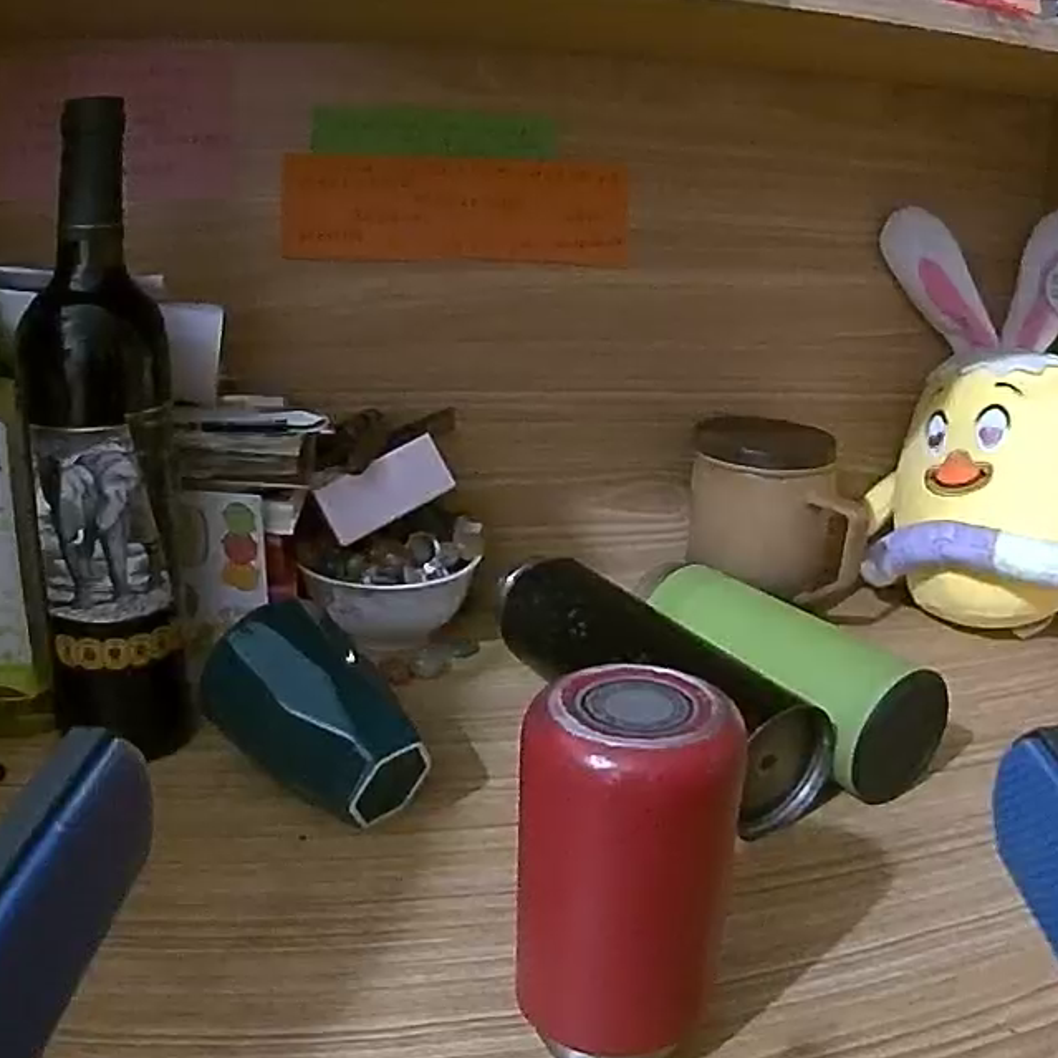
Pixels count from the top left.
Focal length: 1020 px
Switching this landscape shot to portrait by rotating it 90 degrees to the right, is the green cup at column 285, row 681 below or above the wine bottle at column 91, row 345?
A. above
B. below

B.

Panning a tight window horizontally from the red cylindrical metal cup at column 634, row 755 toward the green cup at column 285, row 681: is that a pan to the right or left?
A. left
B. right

A.

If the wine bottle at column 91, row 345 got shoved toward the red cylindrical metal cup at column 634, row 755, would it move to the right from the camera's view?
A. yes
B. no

A.

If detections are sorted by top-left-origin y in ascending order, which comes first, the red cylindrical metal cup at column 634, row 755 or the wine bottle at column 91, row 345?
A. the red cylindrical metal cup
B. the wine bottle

B.

